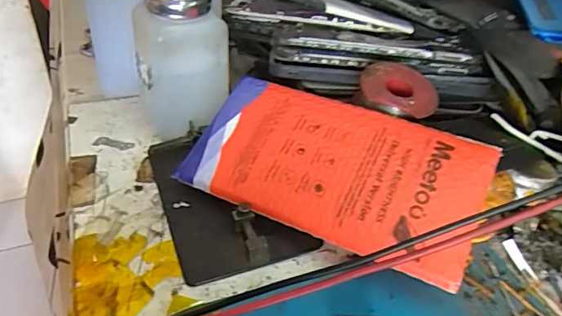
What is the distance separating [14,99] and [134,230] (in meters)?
1.279

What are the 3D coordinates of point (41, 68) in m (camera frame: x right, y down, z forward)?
(-0.646, -0.242, 1.330)

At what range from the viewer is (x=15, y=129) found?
1.417 metres

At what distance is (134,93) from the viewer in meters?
0.385

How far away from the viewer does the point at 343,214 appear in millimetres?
259

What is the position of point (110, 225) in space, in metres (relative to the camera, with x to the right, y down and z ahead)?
(-0.097, 0.038, 0.282)

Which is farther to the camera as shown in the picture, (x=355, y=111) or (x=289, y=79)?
(x=289, y=79)

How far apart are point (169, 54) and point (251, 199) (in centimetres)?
10.6

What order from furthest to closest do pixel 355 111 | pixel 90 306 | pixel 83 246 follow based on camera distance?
pixel 355 111, pixel 83 246, pixel 90 306

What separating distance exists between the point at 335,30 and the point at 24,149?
4.435 ft

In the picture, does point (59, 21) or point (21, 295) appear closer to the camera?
point (59, 21)

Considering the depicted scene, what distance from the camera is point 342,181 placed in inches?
10.59

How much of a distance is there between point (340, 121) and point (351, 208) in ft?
0.192

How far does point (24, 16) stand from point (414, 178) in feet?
4.259

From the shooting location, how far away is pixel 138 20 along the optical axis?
1.017 feet

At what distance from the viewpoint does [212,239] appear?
279mm

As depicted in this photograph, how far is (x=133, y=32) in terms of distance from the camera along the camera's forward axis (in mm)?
329

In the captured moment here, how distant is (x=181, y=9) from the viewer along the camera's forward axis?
0.293 m

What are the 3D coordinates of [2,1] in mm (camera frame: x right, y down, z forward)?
(-691, -389, 1219)

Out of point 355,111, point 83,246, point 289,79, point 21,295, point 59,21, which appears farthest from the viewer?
point 21,295

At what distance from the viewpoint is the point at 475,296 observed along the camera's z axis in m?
0.256

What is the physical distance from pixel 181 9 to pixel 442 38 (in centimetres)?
20.4

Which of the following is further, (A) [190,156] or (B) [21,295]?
(B) [21,295]
